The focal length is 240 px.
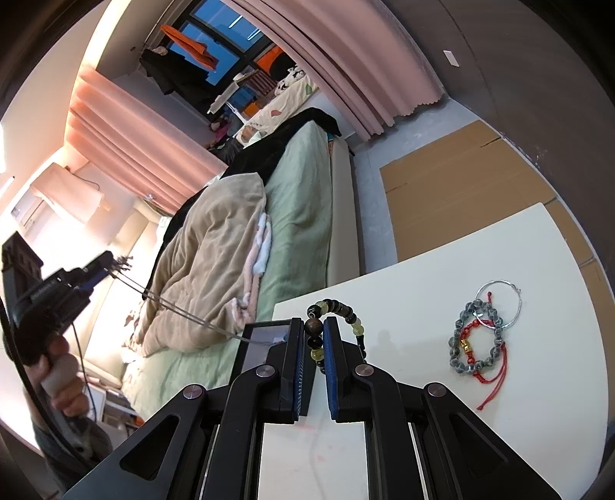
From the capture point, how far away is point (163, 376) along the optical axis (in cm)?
64.9

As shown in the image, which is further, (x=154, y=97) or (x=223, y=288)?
(x=154, y=97)

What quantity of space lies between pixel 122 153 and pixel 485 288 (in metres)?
2.570

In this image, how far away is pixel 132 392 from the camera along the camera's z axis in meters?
0.877

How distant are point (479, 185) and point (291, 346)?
966mm

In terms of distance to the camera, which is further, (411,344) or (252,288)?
(252,288)

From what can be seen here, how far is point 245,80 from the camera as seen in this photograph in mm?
1510

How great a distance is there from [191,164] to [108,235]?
3.627 ft

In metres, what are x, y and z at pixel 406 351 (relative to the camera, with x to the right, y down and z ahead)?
(0.100, 0.090, 0.221)

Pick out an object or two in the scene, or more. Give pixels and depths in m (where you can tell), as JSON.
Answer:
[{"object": "beaded bracelet", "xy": [314, 327]}, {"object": "tabletop", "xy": [423, 307], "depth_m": 0.235}]

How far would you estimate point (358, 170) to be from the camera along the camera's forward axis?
137.6 cm

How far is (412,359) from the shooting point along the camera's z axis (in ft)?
0.697

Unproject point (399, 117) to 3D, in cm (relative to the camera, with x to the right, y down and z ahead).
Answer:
(64.1, -105.9, 138.0)

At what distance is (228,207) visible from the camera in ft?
2.213

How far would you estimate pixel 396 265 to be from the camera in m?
0.289

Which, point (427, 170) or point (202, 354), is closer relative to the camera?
point (202, 354)

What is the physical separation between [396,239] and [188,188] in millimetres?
1891

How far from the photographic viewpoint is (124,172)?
1.672 meters
